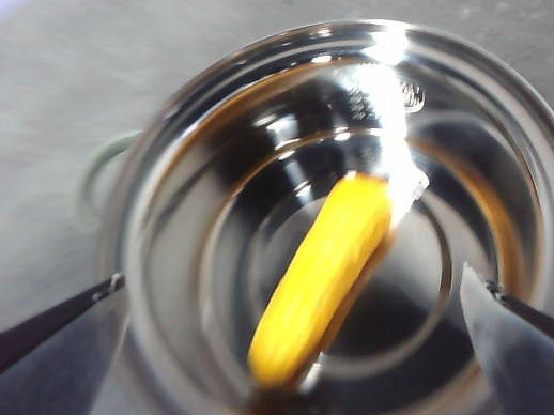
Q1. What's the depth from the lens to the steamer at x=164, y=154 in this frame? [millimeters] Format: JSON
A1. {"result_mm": 295}

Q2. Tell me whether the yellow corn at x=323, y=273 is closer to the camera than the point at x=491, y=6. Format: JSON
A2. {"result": true}

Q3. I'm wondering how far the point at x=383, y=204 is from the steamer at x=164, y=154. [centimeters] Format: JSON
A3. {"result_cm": 13.5}

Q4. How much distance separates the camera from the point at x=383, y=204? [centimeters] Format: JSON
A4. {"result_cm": 27.7}

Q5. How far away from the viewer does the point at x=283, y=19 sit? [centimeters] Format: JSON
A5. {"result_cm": 48.7}

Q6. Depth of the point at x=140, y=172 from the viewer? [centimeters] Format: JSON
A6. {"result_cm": 28.8}

